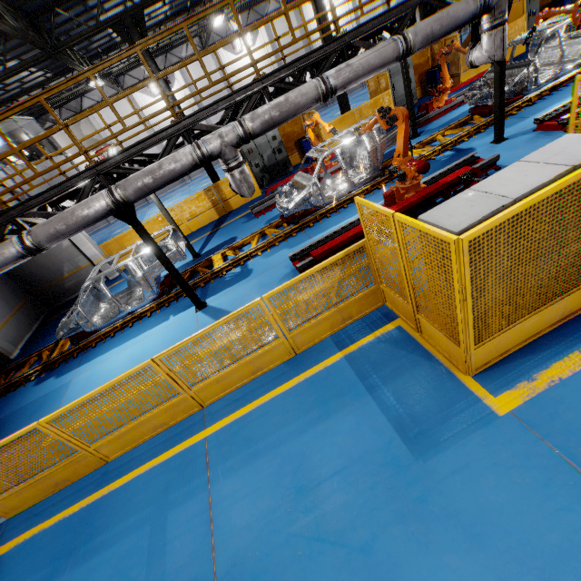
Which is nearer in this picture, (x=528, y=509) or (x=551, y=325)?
(x=528, y=509)

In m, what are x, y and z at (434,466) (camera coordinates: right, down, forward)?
(1.67, 2.04, 3.38)

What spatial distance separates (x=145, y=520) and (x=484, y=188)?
20.8 feet

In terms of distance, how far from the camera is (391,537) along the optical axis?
120 inches

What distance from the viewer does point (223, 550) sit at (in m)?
3.58

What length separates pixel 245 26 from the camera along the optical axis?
23.2 metres

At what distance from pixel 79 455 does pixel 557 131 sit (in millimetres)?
13504

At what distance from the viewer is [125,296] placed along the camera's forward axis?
10383 mm

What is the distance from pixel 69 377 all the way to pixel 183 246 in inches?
199

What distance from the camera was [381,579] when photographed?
9.37 feet

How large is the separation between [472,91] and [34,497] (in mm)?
16475

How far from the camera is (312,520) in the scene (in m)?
3.45

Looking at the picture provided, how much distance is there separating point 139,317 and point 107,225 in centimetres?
2314

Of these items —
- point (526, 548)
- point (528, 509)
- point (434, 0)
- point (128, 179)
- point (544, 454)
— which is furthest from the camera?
point (434, 0)

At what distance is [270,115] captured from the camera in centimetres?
613

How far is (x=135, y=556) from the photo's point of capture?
3932 mm

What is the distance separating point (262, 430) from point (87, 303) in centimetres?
817

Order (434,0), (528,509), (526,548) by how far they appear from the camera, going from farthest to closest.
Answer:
1. (434,0)
2. (528,509)
3. (526,548)

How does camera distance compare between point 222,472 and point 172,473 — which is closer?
point 222,472

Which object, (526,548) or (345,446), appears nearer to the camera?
(526,548)

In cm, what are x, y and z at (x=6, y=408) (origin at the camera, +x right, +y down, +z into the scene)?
(-824, 344, 844)

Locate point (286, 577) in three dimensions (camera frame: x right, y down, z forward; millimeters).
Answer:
(-44, 3116, 3150)

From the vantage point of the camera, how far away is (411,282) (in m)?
4.12
